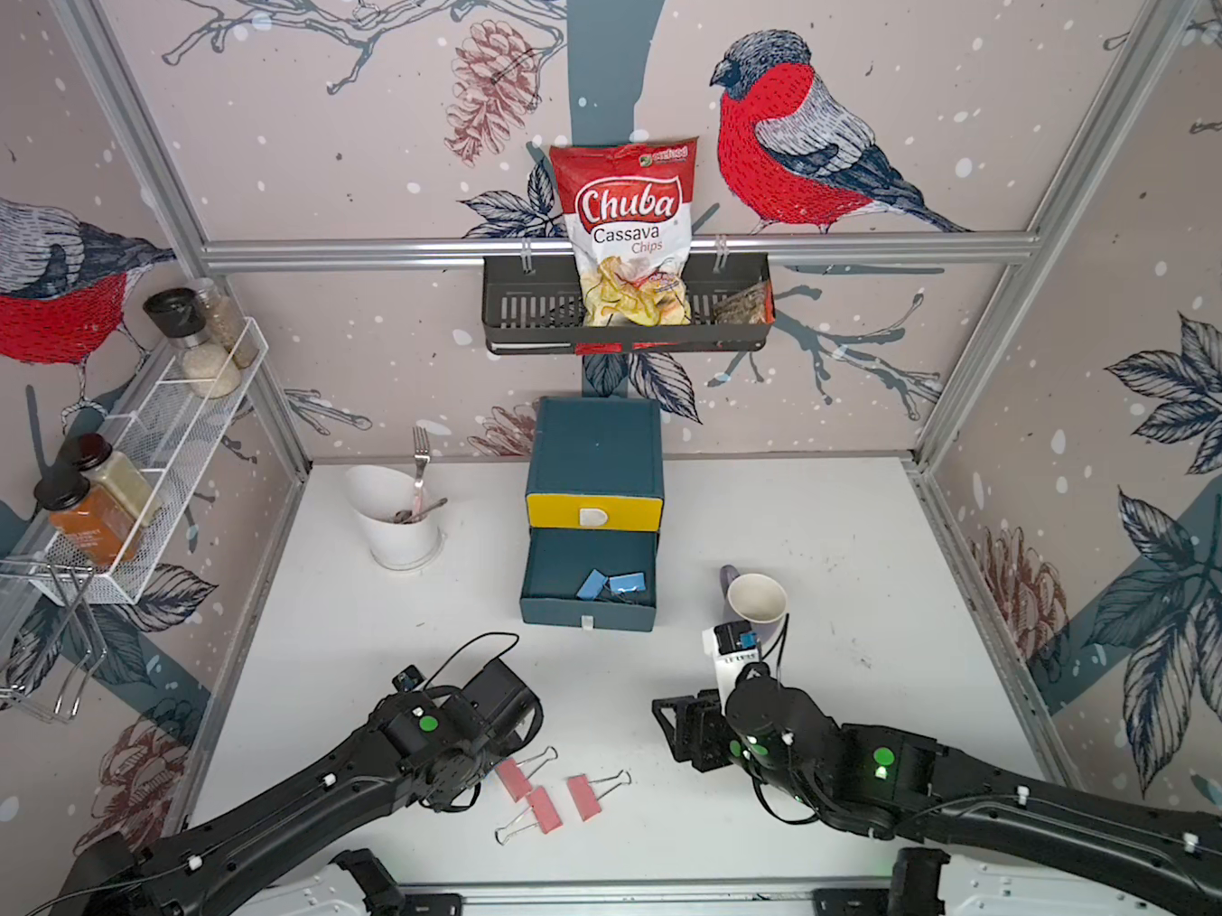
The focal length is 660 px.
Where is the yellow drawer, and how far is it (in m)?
(553, 511), 0.901 m
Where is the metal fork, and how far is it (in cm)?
(423, 441), 104.3 cm
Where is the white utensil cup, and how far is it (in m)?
(413, 539), 1.026 m
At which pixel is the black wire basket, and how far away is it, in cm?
(731, 316), 91.3 cm
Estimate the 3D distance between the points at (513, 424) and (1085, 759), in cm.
101.8
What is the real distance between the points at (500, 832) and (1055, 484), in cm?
89.9
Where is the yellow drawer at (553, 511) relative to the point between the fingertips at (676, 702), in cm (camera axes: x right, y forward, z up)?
-14.9, 14.2, 22.1
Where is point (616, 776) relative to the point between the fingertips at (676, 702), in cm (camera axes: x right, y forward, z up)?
-6.5, 9.9, -12.5
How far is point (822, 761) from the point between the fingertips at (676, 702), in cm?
22.8
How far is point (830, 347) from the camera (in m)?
1.13
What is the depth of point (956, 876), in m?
0.63
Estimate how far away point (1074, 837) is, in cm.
46.5
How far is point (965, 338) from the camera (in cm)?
109.1
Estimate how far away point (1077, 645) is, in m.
0.91
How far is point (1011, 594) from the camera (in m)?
1.04
